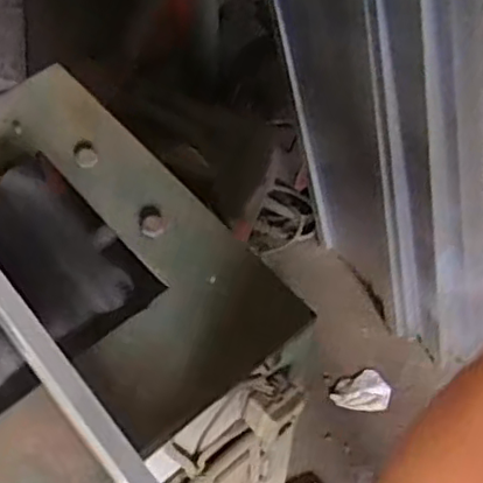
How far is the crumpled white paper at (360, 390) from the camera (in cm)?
154.3
